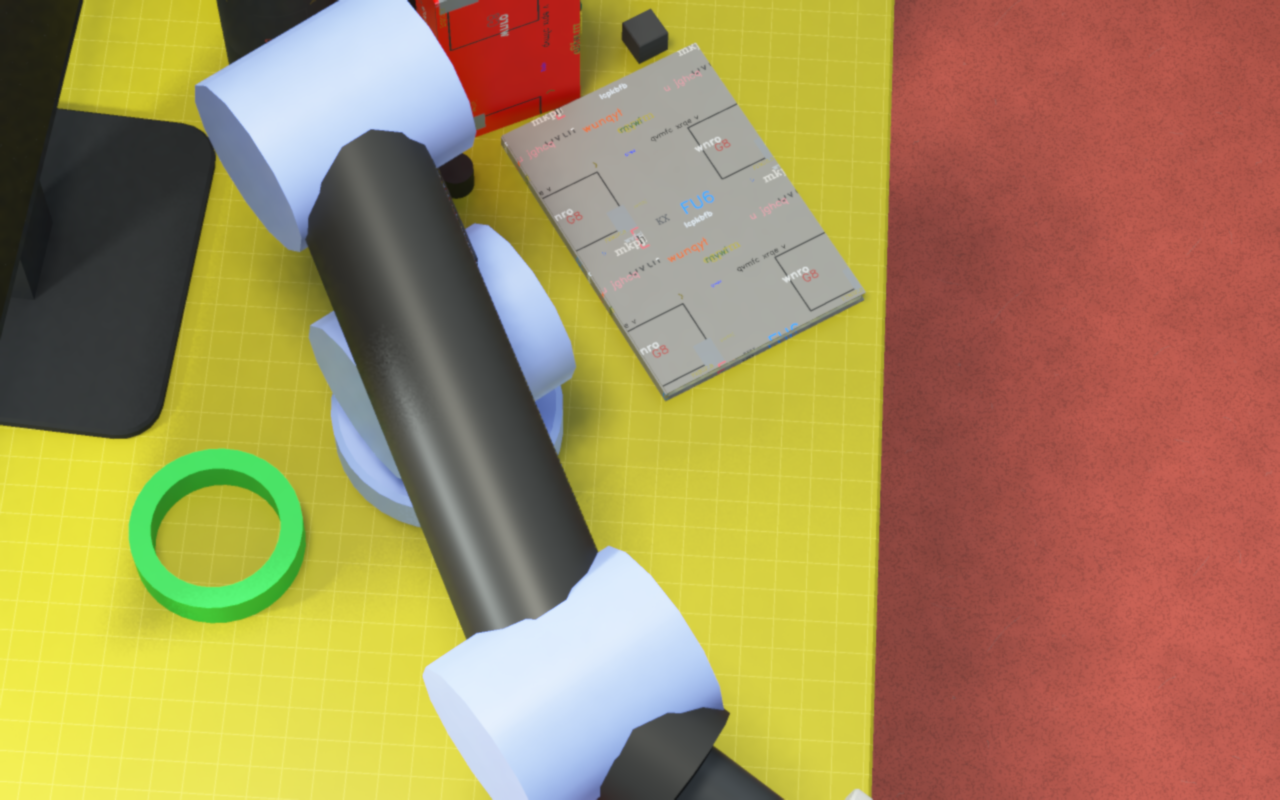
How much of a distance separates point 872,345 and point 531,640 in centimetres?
43.4

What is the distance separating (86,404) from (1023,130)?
1.287 m

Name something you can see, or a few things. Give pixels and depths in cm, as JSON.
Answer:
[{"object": "cap", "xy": [458, 176], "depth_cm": 190.4}, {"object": "block", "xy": [645, 36], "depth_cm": 194.9}]

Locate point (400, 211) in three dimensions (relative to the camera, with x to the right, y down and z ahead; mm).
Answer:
(-126, -99, 1608)

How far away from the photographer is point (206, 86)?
1627 mm

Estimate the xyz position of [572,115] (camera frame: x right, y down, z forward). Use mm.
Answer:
(-43, -180, 1935)

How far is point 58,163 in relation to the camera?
1915 mm

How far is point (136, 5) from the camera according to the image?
1.979m

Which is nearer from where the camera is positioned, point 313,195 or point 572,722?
point 572,722

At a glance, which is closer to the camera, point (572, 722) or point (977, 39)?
point (572, 722)

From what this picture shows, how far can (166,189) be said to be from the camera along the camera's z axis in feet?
6.259

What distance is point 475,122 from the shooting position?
6.308 feet

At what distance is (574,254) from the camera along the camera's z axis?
1.896 m

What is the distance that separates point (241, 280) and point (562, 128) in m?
0.224

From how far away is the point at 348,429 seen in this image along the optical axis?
5.937 feet

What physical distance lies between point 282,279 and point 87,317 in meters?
0.121

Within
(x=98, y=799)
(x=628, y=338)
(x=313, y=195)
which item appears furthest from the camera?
(x=628, y=338)

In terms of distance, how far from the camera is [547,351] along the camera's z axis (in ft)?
5.681
